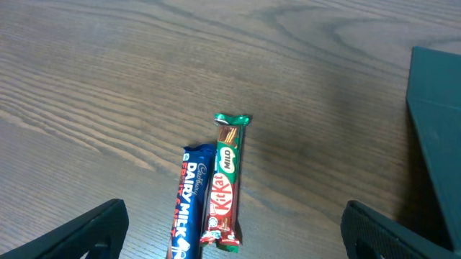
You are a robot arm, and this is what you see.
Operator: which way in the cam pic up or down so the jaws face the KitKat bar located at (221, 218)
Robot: Down
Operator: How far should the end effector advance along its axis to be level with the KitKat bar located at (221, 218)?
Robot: 0.098 meters
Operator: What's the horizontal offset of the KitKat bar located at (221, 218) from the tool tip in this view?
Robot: Left: 0.010 meters
